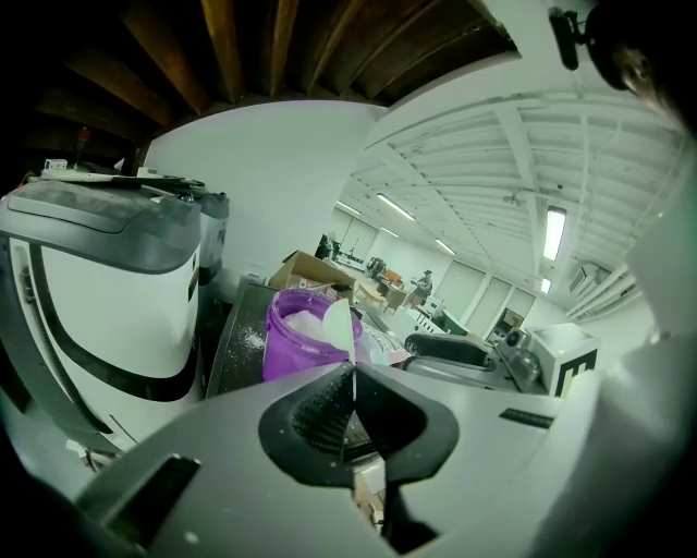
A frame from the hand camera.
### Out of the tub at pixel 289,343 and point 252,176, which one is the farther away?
Looks like point 252,176.

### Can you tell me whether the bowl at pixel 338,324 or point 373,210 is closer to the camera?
That's the bowl at pixel 338,324.

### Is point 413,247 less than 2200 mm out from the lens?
no

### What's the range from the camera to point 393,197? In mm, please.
Estimated at 3756 mm.

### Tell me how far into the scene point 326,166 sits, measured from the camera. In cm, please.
It's 128.7 cm away.

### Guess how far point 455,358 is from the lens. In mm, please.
166 mm from the camera.

